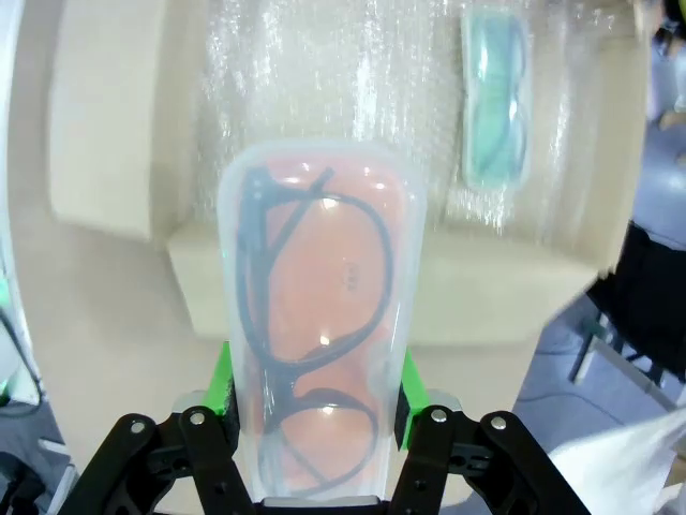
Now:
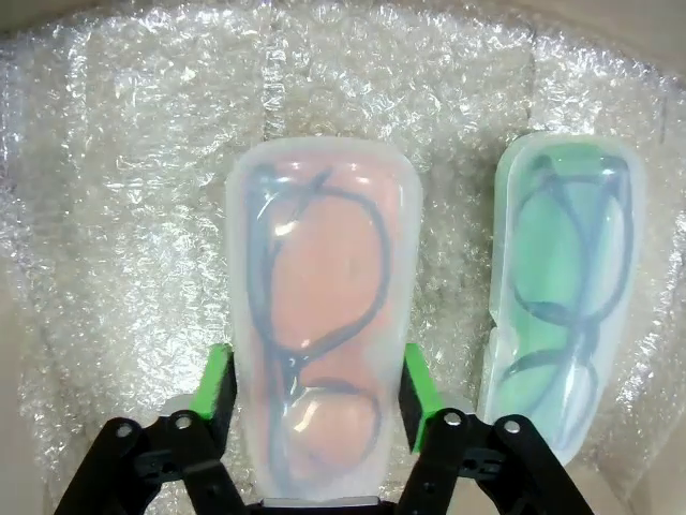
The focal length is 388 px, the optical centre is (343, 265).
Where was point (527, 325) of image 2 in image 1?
[482, 90]
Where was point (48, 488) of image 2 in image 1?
[178, 193]
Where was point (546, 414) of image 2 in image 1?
[501, 149]
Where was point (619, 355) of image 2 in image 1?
[539, 140]
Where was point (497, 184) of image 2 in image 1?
[462, 30]
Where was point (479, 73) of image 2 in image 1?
out of view
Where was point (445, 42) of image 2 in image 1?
out of view
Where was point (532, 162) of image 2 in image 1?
[476, 22]
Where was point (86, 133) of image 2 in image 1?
out of view
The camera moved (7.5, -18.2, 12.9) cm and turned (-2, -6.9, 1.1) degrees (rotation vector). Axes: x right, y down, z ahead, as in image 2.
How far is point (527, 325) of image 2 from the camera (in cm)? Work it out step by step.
Same point in image 1: (482, 90)
Lens distortion: too large to triangulate
Estimated depth ≈ 13.8 cm
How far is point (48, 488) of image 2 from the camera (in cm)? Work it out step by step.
Same point in image 1: (178, 193)
Lens distortion: too large to triangulate
Estimated depth ≈ 14.1 cm
